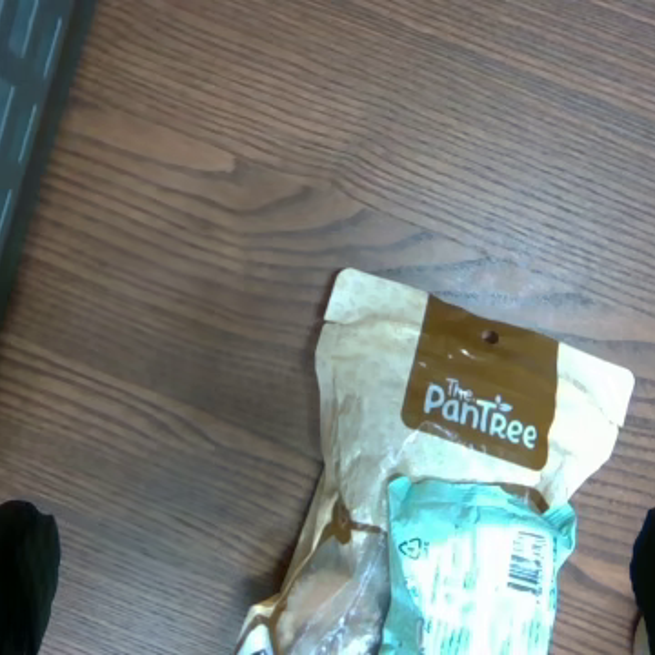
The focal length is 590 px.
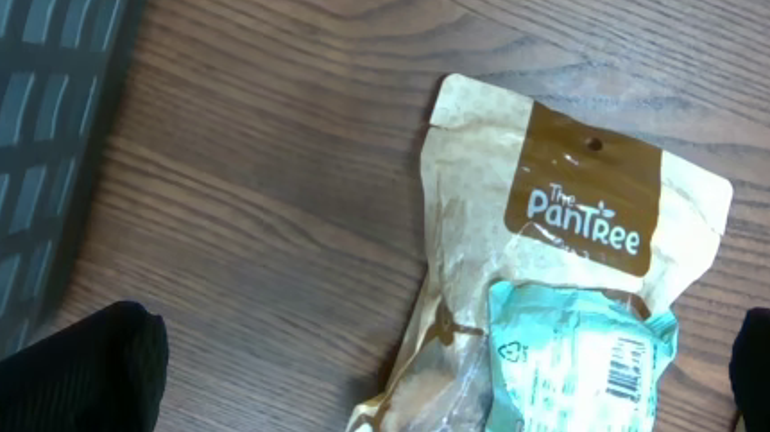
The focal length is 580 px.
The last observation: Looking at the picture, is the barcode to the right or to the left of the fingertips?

right

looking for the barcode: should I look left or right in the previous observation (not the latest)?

right

